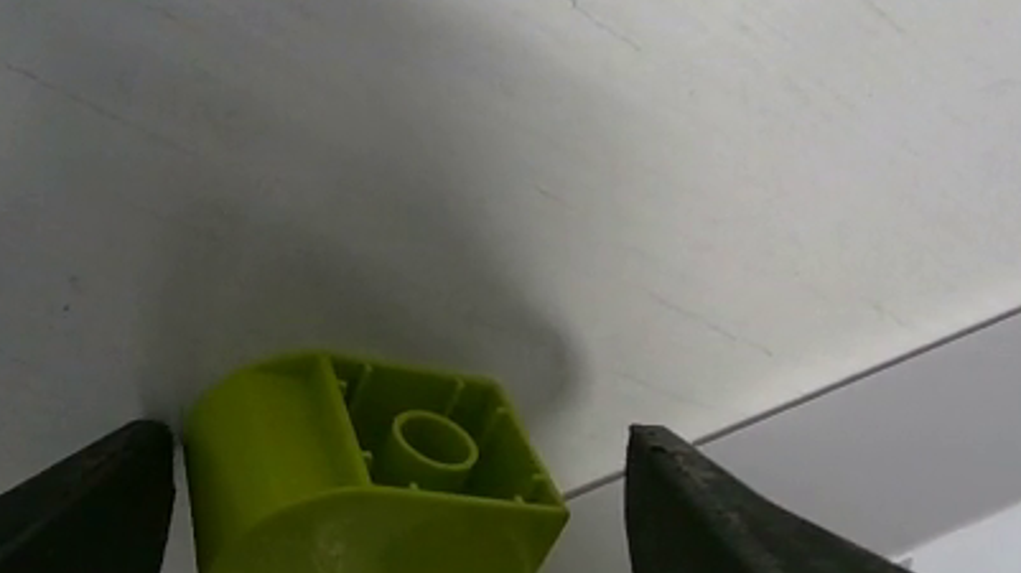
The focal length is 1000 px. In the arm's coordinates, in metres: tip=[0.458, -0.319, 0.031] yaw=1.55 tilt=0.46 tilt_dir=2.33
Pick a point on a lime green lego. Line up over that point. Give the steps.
Lime green lego: at (350, 477)
Going straight down, the gripper lands at: (393, 445)
Gap right in the image ≈ -0.010 m
Gap up in the image ≈ 0.008 m, after correcting for the viewing angle (in raw pixels, the point is below the landing spot)
Image right, in the arm's axes = (cos(yaw), sin(yaw)) = (cos(1.55), sin(1.55)) = (0.021, 1.000)
Image up, in the arm's axes = (-sin(yaw), cos(yaw)) = (-1.000, 0.021)
Move = gap right × image right + gap up × image up = -0.010 × (0.021, 1.000) + 0.008 × (-1.000, 0.021) = (-0.008, -0.010) m
Goal = tip + move = (0.458, -0.319) + (-0.008, -0.010) = (0.450, -0.329) m
Length of the move = √((-0.008)² + (-0.010)²) = 0.013 m
Lined up to begin with (within 0.02 m)? 0.013 < 0.02, so yes
